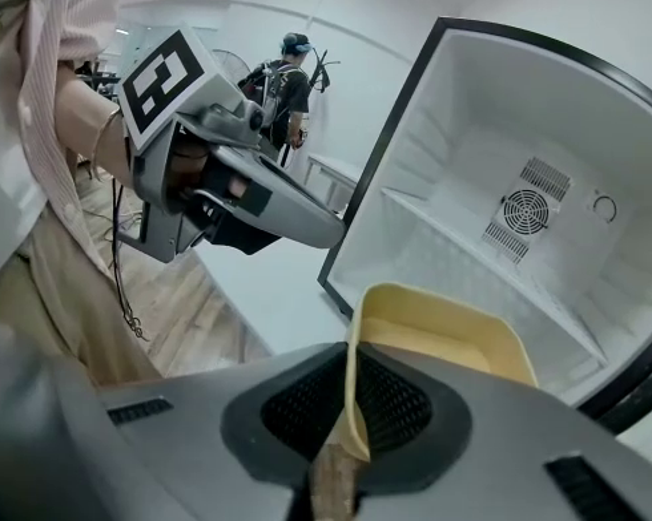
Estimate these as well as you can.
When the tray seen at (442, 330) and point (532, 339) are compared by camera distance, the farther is point (532, 339).
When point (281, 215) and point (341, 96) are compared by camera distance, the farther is point (341, 96).
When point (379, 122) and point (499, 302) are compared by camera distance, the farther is point (379, 122).
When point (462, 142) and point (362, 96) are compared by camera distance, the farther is point (362, 96).
